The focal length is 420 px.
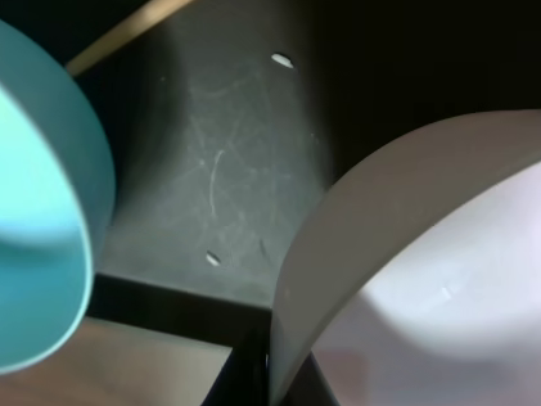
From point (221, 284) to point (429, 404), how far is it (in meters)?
0.086

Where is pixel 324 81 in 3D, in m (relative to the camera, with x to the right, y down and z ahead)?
(0.016, -0.037, 0.128)

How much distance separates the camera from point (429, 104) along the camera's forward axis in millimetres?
129

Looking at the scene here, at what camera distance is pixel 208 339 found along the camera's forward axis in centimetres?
17.0

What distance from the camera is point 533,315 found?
0.419 feet

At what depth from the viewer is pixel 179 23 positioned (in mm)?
122

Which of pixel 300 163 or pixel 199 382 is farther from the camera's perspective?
pixel 199 382

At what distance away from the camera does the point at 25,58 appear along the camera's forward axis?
108 mm

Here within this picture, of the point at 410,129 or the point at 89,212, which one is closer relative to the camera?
the point at 89,212

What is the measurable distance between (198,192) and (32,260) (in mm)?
73

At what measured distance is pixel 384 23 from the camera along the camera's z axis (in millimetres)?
119

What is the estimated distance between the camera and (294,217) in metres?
0.151

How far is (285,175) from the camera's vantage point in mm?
144

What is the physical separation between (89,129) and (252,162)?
52 mm

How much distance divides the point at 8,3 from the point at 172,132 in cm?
6.0

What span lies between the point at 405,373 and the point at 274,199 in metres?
0.071

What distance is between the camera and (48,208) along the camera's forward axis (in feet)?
0.502

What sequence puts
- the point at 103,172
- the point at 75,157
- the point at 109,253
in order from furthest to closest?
1. the point at 109,253
2. the point at 103,172
3. the point at 75,157

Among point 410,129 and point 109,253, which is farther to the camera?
point 109,253

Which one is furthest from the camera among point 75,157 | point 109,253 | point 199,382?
point 199,382

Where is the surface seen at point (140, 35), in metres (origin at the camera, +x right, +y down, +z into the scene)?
(-0.039, -0.050, 0.125)

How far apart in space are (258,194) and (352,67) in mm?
52

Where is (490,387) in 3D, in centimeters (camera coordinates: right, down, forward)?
(6.8, 5.7, 12.8)
